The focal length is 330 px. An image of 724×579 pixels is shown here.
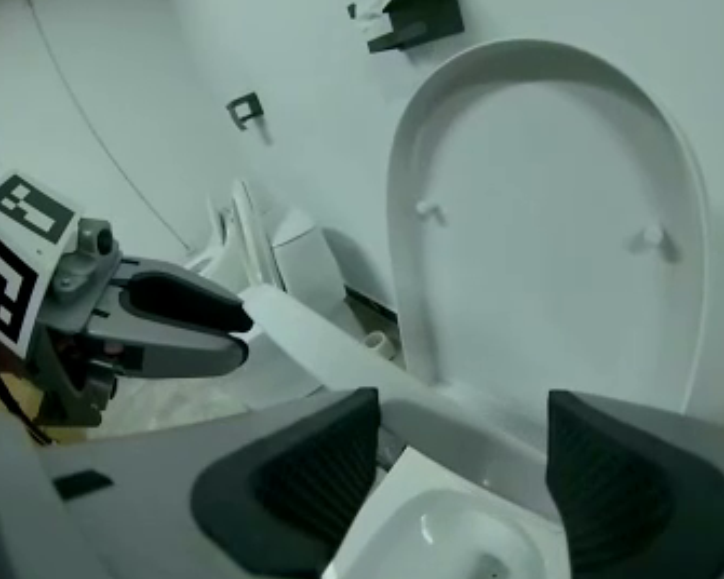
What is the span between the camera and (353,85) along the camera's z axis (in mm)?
726

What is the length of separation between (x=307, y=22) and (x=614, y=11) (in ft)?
2.512

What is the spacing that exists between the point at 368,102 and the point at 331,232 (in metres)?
0.793

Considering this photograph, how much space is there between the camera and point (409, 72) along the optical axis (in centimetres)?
55.5

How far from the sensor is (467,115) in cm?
29.2

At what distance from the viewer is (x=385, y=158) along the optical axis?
0.806 meters

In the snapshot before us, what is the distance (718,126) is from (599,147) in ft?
0.694

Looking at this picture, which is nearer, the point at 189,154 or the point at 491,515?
the point at 491,515

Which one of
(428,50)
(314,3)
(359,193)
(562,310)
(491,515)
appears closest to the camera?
(562,310)

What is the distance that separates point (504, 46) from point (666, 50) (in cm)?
22.7

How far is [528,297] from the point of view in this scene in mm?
346

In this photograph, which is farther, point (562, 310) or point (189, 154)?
point (189, 154)

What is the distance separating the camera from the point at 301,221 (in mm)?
1161

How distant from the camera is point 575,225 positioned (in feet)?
0.845

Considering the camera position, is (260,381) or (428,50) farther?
(260,381)

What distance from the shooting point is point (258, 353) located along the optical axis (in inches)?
48.99

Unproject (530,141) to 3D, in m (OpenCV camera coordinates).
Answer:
(0.152, -0.136, 0.253)

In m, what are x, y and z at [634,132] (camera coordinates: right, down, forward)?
(0.205, -0.118, 0.174)

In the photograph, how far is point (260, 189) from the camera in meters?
2.083

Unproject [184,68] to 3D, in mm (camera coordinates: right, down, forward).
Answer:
(-1357, -1476, 1996)

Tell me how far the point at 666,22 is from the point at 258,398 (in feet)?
5.203

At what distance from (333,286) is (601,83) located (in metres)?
1.141

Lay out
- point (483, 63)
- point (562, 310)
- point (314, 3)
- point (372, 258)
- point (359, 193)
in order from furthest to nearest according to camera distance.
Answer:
point (372, 258) > point (359, 193) > point (314, 3) > point (562, 310) > point (483, 63)
